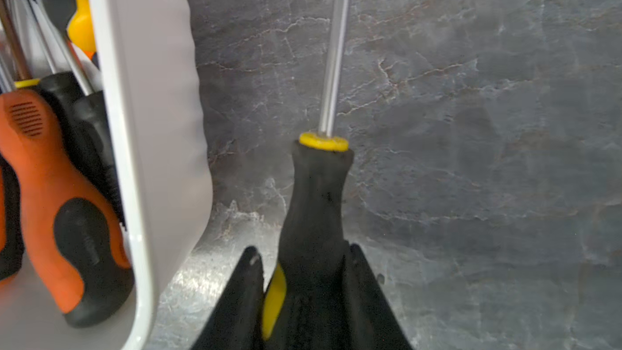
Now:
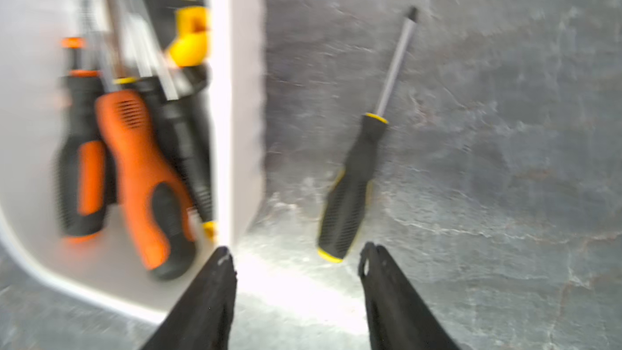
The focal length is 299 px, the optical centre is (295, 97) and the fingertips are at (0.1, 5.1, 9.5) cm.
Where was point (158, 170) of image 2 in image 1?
[69, 184]
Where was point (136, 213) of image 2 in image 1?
[40, 243]
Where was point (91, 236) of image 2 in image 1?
[0, 283]
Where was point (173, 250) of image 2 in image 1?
[91, 282]
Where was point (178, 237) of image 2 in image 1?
[102, 265]
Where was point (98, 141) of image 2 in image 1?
out of view
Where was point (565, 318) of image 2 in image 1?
[585, 306]
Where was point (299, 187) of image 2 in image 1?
[259, 190]
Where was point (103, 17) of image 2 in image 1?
out of view
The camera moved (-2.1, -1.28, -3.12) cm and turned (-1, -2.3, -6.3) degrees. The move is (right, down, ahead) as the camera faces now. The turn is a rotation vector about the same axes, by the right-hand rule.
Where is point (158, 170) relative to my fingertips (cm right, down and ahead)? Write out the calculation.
In image 1: (69, 184)
Lens distortion: small
With the camera's turn undone = (69, 184) rotated by (1, 2.3, 6.3) degrees = (81, 152)
Shift in x = 81 - 158 = -77 px
Pixels from centre = 81 - 295 = -214 px
Depth = (focal length · move right - pixels from centre · move ahead) / shift = (299 · (-2.1) - (-214) · (-3.12)) / (-77) = (-627.9 - 667.68) / (-77) = -1295.58 / (-77) = 16.8 cm
Right of the camera ≈ -7.8 cm
Down from the camera ≈ 3.8 cm
From the fingertips = (right, down, depth) - fingertips = (-7.8, 3.8, 16.8) - (0.1, 5.1, 9.5) = (-7.9, -1.3, 7.3) cm
If I closed now, would that point be between the fingertips? no
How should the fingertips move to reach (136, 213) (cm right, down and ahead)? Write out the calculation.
In image 1: (40, 243)
Lens distortion: small
With the camera's turn undone = (40, 243) rotated by (1, 2.3, 6.3) degrees = (48, 205)
Shift in x = 48 - 136 = -88 px
Pixels from centre = 48 - 295 = -247 px
Depth = (focal length · move right - pixels from centre · move ahead) / shift = (299 · (-2.1) - (-247) · (-3.12)) / (-88) = (-627.9 - 770.64) / (-88) = -1398.54 / (-88) = 15.9 cm
Right of the camera ≈ -8.5 cm
Down from the camera ≈ 5.8 cm
From the fingertips = (right, down, depth) - fingertips = (-8.5, 5.8, 15.9) - (0.1, 5.1, 9.5) = (-8.6, 0.7, 6.4) cm
If I closed now, would that point be between the fingertips? no
